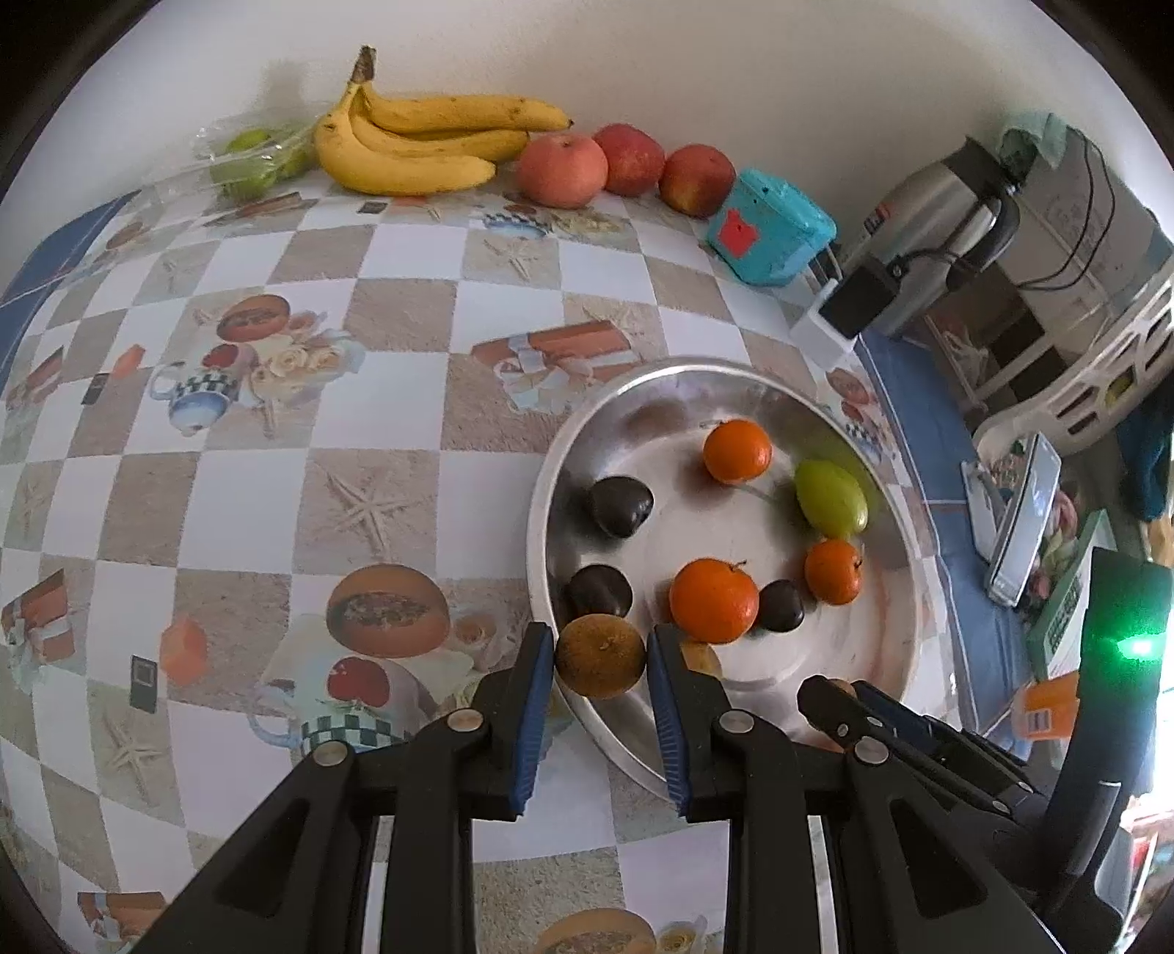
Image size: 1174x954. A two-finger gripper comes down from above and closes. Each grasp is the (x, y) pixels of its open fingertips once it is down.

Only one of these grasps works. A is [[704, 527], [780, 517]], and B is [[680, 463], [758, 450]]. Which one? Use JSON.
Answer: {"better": "B", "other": "misses"}

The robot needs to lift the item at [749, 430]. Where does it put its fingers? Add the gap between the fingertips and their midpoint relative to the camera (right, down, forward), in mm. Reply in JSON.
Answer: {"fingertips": [[691, 426], [758, 502]], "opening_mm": 56, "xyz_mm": [72, -29, 239]}

